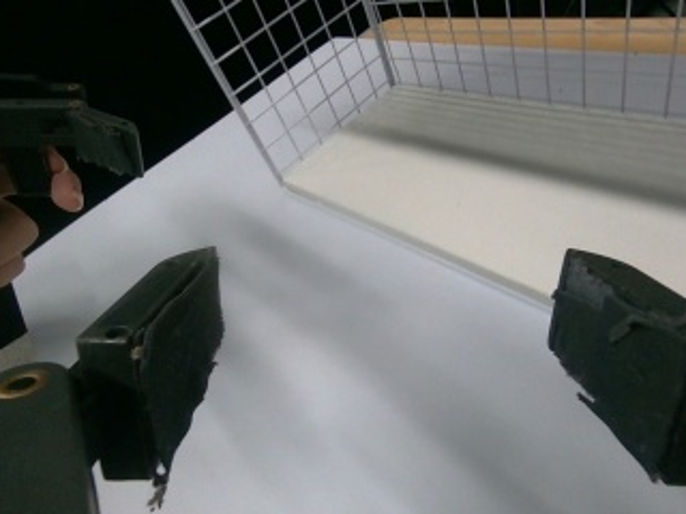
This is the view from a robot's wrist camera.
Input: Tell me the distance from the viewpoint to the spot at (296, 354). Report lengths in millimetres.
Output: 281
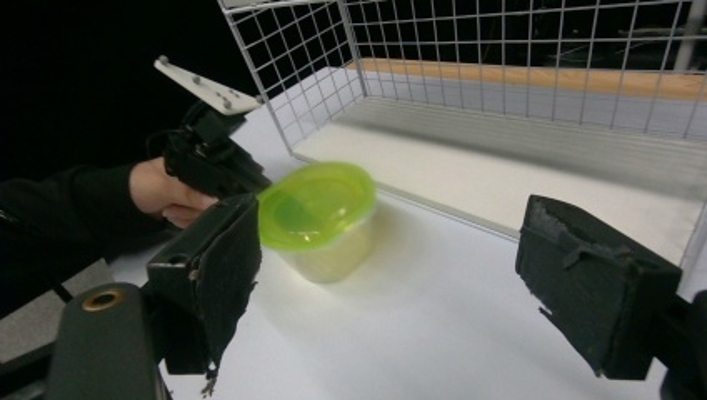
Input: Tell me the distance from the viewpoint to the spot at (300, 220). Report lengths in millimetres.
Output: 306
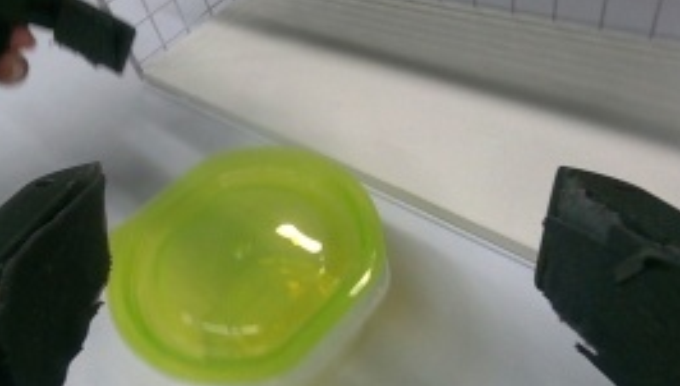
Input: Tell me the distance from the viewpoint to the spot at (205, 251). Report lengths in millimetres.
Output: 212
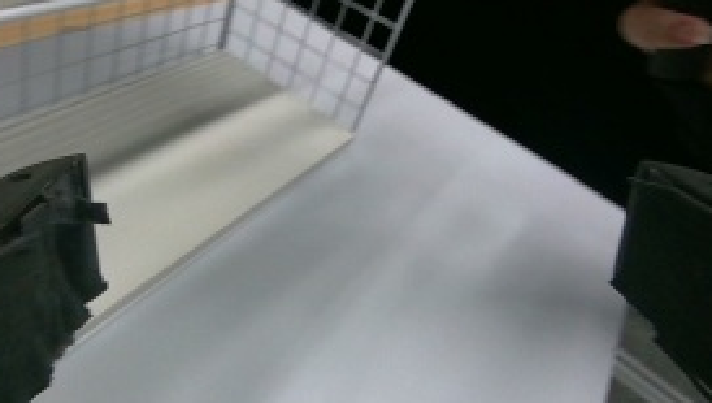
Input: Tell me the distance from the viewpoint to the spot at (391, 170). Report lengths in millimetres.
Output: 490
